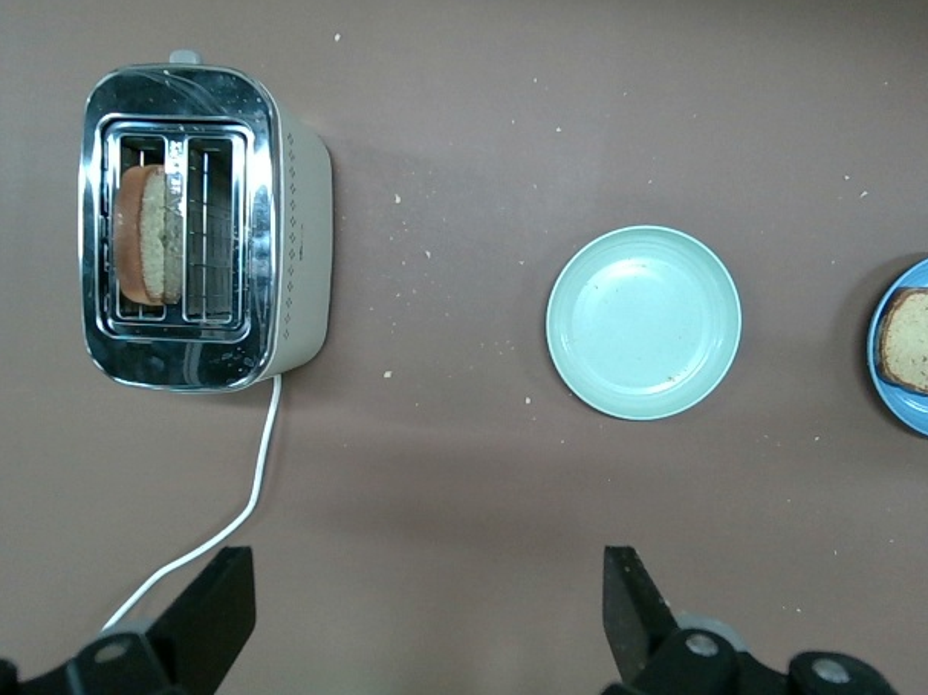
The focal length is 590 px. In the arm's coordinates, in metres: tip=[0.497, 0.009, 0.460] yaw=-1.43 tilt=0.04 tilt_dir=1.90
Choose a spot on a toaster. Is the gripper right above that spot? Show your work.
Toaster: pixel (204, 252)
Where the gripper would land: (475, 351)
Error right in the image ≈ -0.212 m
Error up in the image ≈ 0.103 m
Image right, in the arm's axes = (cos(yaw), sin(yaw)) = (cos(-1.43), sin(-1.43)) = (0.140, -0.990)
Image up, in the arm's axes = (-sin(yaw), cos(yaw)) = (0.990, 0.140)
Move = error right * image right + error up * image up = -0.212 * (0.140, -0.990) + 0.103 * (0.990, 0.140) = (0.072, 0.224) m
Goal = tip + move = (0.497, 0.009) + (0.072, 0.224) = (0.569, 0.233) m
Distance to move = sqrt(0.072^2 + 0.224^2) = 0.235 m
Lined up (within 0.02 m)? 0.235 >= 0.02, so no
